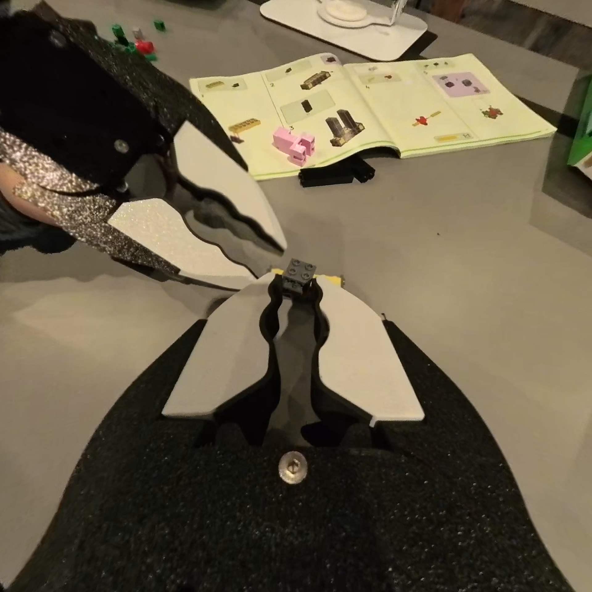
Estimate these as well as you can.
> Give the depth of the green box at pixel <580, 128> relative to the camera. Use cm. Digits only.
28.8
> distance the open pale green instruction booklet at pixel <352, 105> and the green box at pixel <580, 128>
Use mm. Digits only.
271
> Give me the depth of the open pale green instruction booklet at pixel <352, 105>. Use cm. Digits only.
26.0
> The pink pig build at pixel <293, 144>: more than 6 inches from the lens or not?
yes
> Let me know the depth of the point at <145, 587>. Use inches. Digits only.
1.4
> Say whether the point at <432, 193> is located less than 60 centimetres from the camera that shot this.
yes
